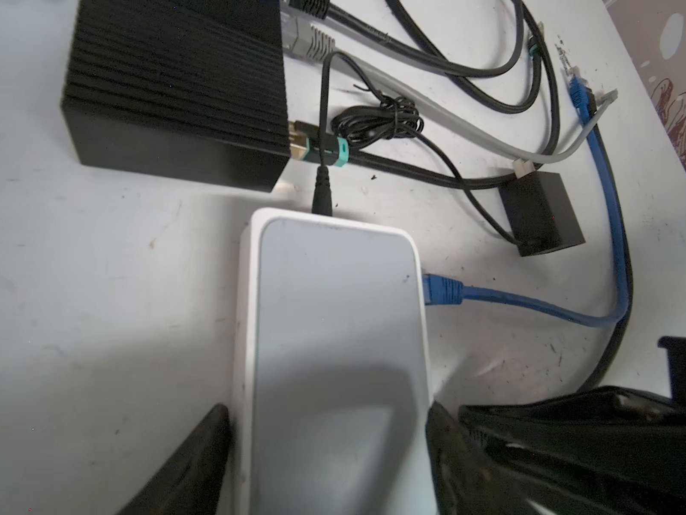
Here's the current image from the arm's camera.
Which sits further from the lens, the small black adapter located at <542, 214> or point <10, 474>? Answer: small black adapter located at <542, 214>
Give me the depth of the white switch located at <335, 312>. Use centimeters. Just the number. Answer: 9.8
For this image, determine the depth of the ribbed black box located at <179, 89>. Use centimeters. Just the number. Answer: 8.9
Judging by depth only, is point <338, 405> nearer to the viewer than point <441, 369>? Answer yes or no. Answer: yes
